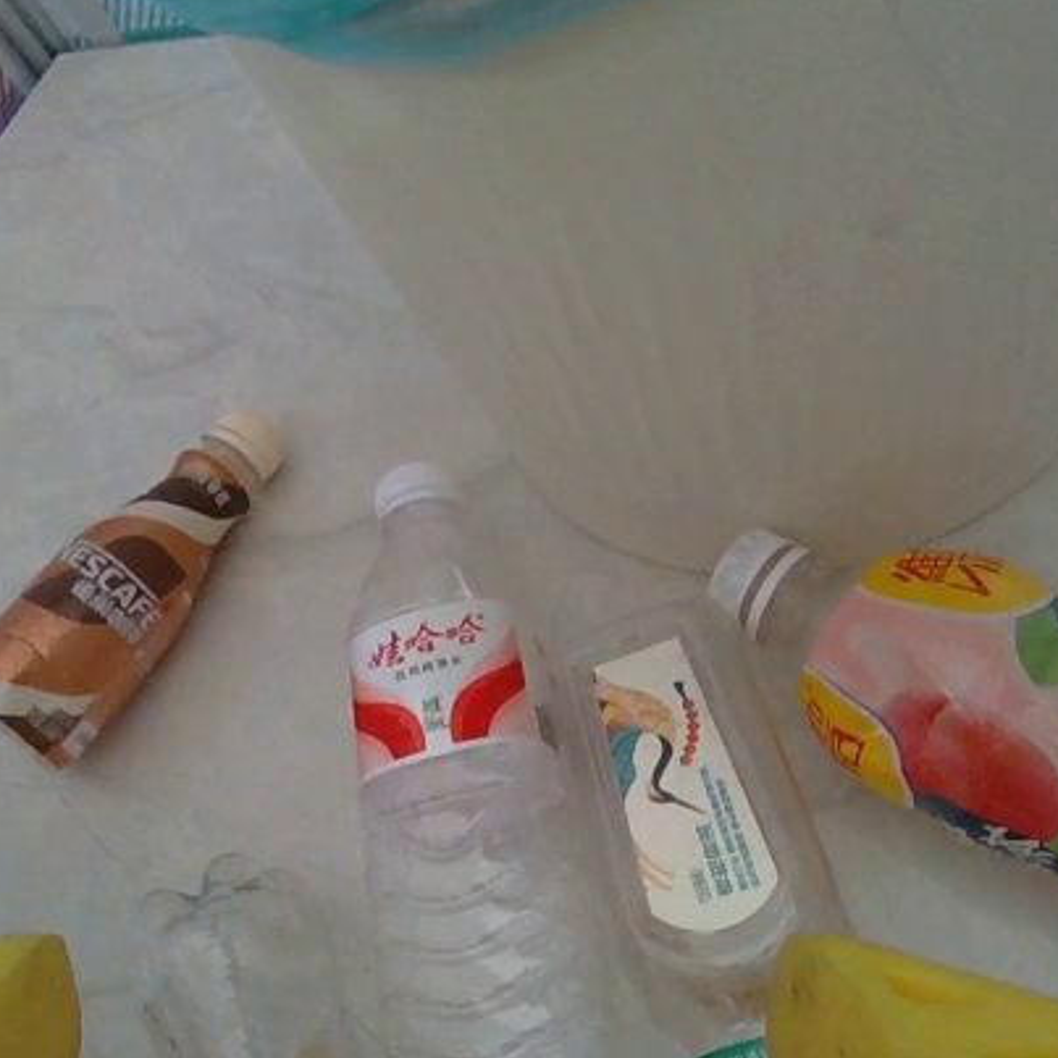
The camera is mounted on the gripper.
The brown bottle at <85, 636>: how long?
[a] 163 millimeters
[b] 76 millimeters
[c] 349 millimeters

a

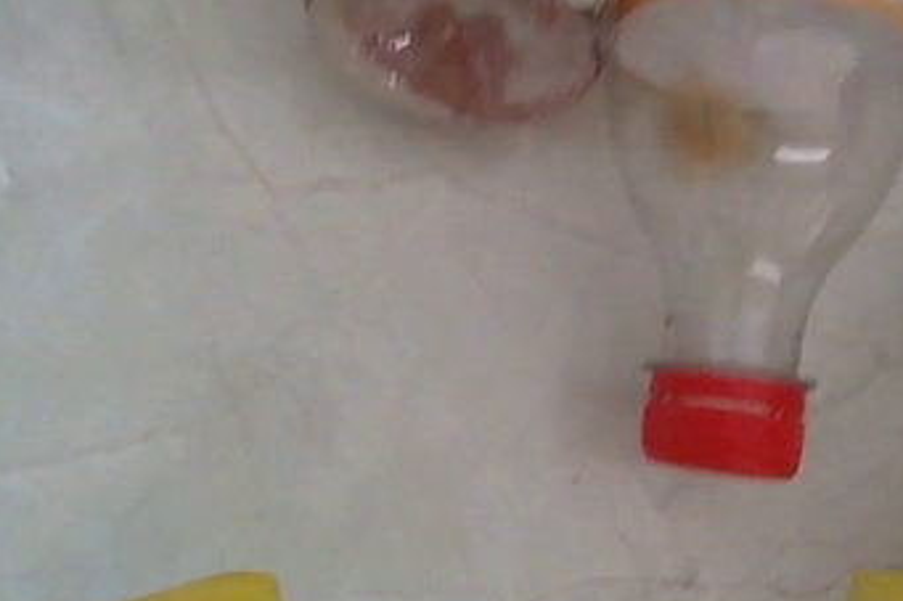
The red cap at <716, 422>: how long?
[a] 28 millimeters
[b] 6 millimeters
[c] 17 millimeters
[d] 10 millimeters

a

